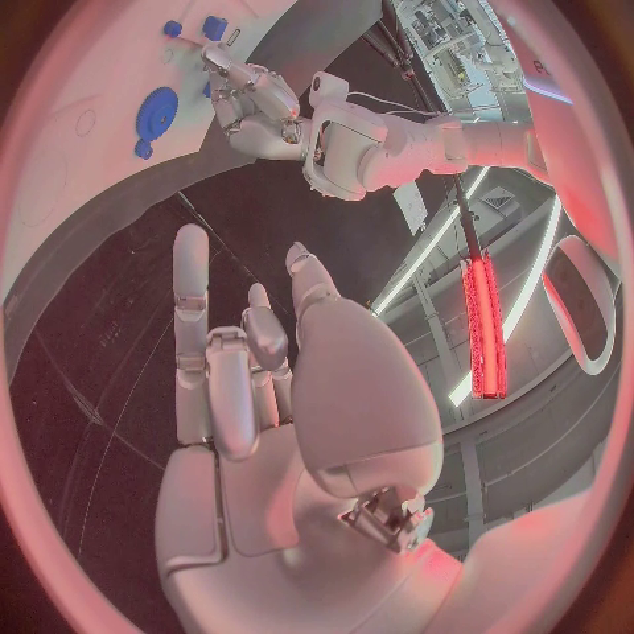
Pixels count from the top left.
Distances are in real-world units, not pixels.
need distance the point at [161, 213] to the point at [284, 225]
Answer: roughly 68.1 cm
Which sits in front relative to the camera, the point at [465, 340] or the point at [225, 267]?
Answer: the point at [225, 267]
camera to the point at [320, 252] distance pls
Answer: roughly 110.7 cm
